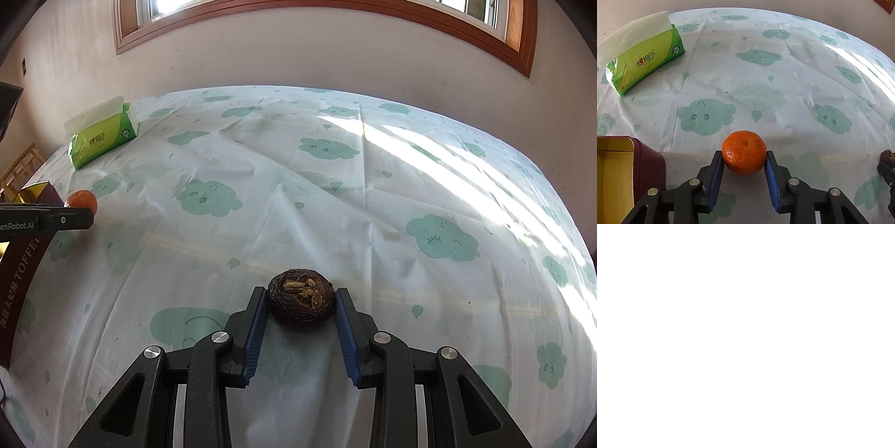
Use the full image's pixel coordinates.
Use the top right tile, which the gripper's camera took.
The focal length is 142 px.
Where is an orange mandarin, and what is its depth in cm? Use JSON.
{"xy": [743, 155], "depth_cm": 10.0}
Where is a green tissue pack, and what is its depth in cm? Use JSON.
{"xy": [645, 60], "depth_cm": 15.8}
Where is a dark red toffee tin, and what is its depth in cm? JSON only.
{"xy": [647, 165], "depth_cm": 9.1}
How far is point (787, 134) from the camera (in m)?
0.15
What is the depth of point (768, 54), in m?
0.21
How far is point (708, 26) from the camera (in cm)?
26.2
